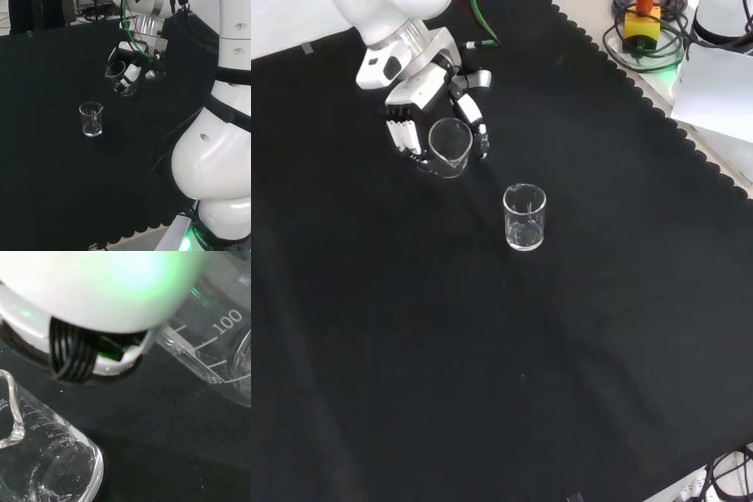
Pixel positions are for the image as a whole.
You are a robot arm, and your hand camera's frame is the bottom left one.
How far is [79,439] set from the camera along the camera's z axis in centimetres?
21.6

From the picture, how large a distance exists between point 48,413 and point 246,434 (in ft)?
0.41

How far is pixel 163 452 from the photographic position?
0.726 feet

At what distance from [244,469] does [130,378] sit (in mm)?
123

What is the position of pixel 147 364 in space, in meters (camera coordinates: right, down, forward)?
(0.019, -0.010, 0.280)

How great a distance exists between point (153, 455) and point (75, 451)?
0.05 m

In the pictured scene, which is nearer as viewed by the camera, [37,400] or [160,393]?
[37,400]

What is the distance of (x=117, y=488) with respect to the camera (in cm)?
22.1

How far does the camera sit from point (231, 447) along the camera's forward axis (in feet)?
0.66

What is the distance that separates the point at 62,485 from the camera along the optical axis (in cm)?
21.0

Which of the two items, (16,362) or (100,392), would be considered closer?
(100,392)

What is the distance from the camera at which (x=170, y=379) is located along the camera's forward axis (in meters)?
0.26

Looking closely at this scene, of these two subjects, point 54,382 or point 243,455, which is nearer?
point 243,455

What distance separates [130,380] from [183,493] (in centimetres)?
11.1

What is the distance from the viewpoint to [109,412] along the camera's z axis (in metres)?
0.27

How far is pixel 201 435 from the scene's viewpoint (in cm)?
21.6

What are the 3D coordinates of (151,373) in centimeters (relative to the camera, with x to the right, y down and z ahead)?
(2.2, -0.3, 27.2)
